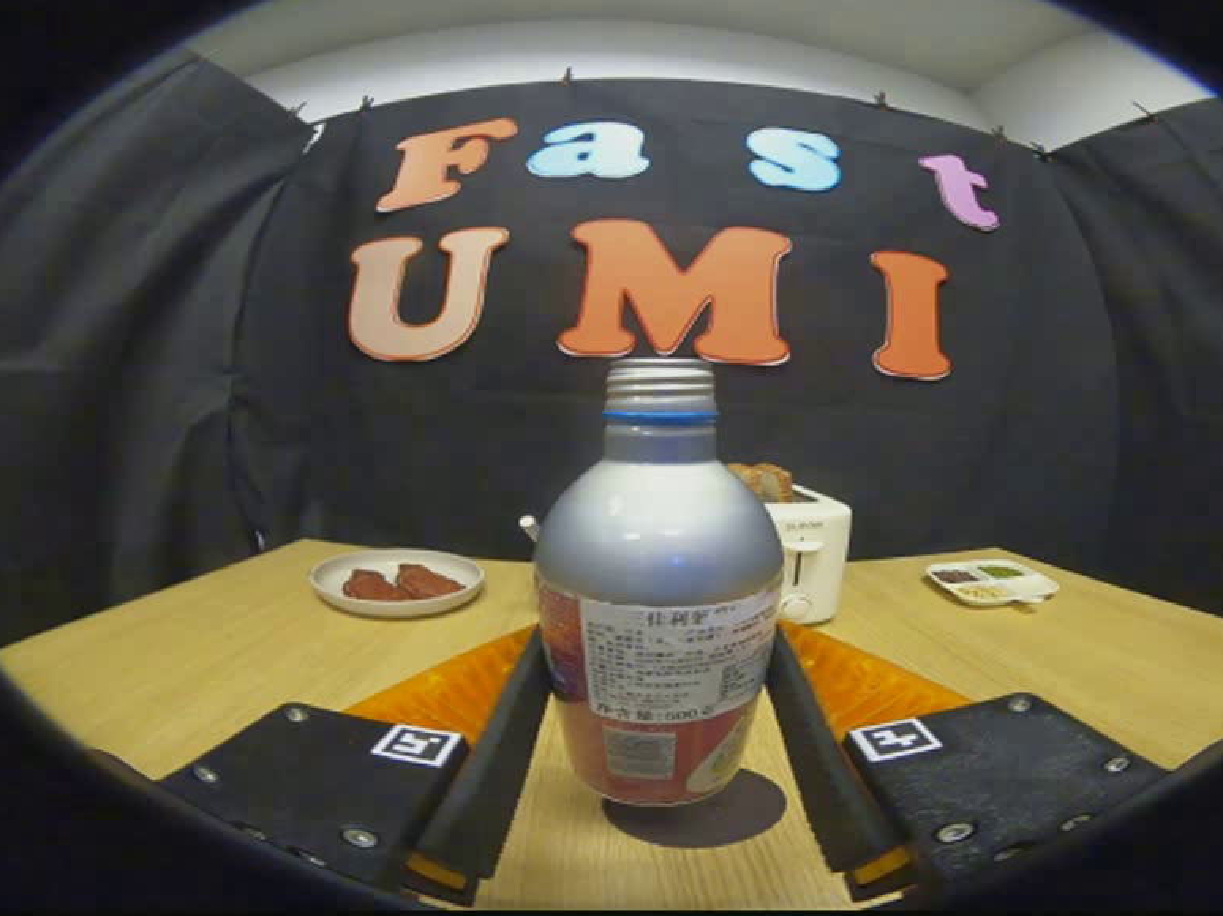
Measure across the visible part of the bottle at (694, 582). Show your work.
Actual span: about 5.8 cm
Endpoints: (538, 582), (781, 582)
Span in pixels = 781 - 538 = 243 px
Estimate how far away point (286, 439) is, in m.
0.89
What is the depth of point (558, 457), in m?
0.86
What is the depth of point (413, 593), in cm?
52.7
